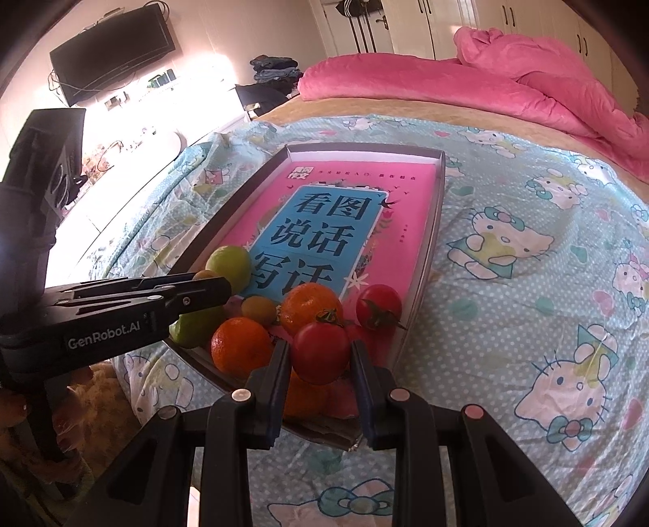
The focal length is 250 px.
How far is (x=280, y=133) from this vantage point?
0.459 m

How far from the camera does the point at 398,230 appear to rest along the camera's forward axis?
214 millimetres

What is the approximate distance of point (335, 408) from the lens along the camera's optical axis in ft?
0.446

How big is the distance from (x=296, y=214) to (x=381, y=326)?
16.9cm

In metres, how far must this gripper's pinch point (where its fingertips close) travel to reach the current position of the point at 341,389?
0.033

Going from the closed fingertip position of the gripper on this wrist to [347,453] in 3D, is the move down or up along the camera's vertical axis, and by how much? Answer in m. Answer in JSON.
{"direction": "down", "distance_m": 0.069}

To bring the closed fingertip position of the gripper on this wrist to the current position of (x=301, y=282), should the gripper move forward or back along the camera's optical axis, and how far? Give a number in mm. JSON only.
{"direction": "forward", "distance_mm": 78}

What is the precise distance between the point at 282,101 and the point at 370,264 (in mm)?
1643

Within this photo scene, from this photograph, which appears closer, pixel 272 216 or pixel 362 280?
pixel 362 280

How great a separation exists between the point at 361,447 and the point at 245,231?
0.787ft

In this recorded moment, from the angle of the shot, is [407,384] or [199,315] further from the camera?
[199,315]

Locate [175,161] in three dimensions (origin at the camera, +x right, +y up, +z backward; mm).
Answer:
(-401, 336, -538)

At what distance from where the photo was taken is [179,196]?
0.390 metres

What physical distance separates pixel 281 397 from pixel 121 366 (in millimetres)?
256

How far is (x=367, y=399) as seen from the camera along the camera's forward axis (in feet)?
0.255

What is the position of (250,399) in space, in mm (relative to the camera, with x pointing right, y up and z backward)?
(-24, -39, -74)

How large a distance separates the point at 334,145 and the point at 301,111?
1.304 feet

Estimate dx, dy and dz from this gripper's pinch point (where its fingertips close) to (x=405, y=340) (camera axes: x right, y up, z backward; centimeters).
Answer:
(4.6, 0.4, -0.3)

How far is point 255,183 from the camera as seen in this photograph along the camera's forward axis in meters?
0.297

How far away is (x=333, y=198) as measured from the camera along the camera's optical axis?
0.871 ft

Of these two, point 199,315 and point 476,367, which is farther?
point 199,315

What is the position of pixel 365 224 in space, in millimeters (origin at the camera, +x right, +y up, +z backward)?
(41, 56, -229)

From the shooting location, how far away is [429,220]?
21.1 cm

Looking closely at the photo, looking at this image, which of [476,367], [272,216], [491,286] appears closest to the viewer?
[476,367]

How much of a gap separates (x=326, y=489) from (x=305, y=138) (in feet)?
1.635

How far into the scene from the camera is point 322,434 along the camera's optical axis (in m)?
0.115

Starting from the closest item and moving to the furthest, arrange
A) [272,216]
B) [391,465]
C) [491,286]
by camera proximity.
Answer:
[391,465]
[491,286]
[272,216]
